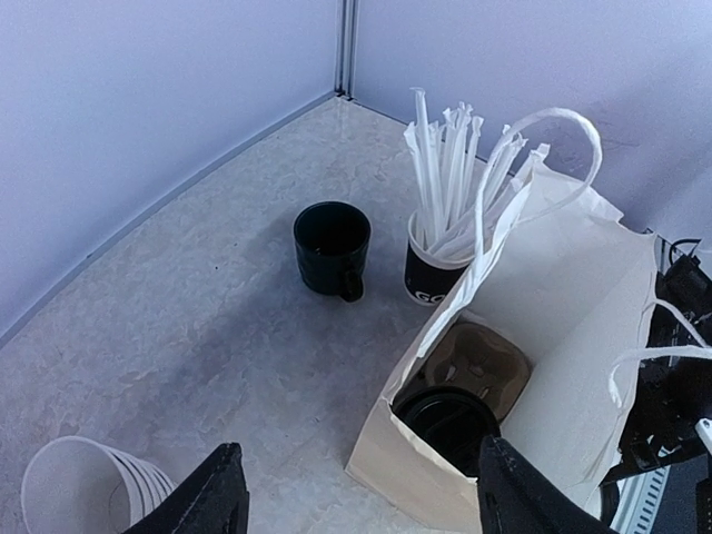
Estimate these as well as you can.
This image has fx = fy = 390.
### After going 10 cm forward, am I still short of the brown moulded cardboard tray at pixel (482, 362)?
yes

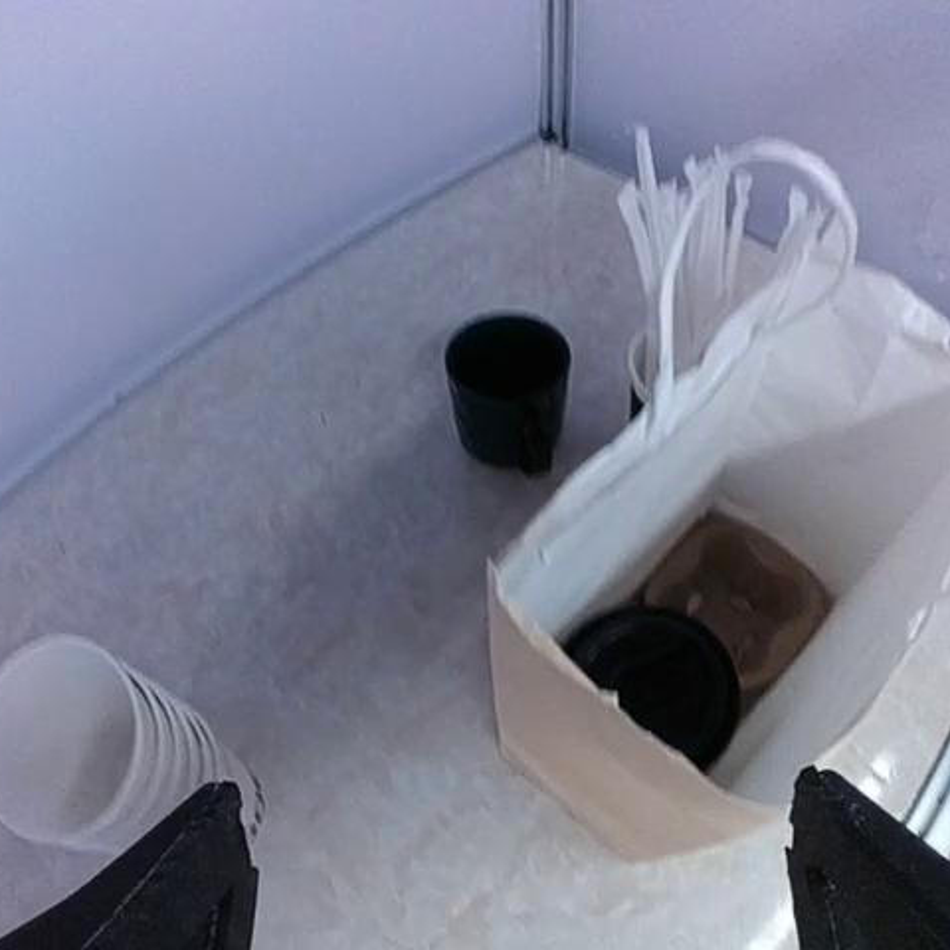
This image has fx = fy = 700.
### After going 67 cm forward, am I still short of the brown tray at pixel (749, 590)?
no

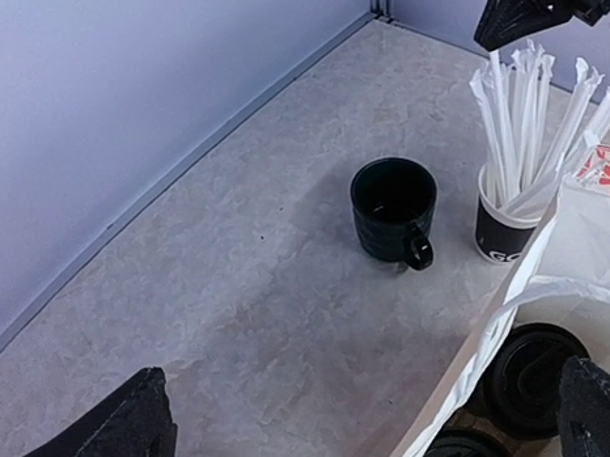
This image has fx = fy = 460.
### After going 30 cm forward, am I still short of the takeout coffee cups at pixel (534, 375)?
no

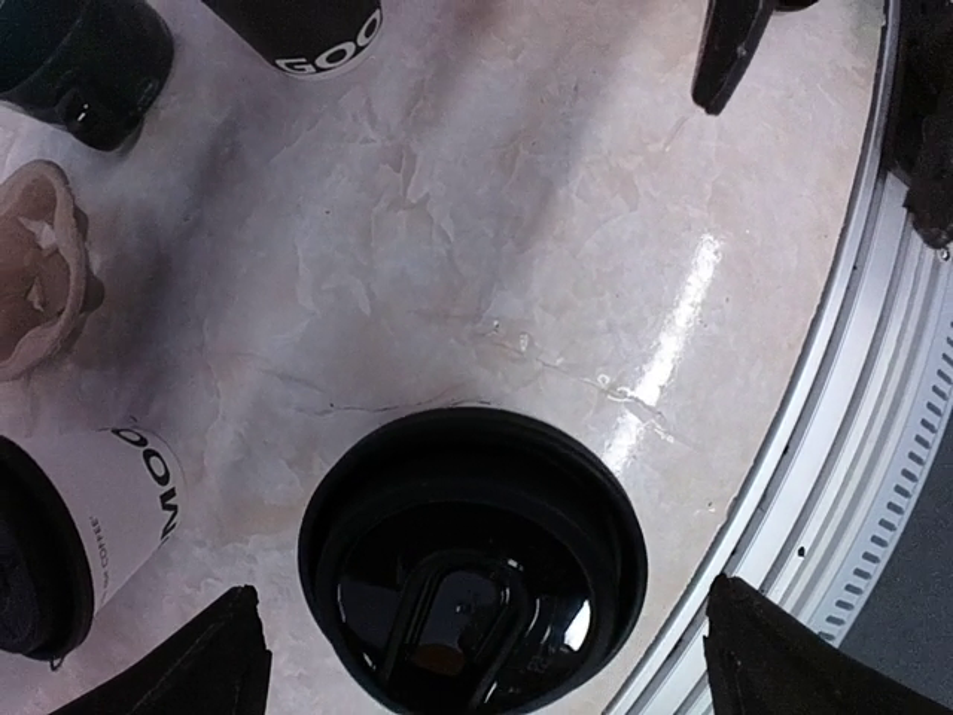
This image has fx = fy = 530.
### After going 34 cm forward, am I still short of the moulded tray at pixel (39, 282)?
no

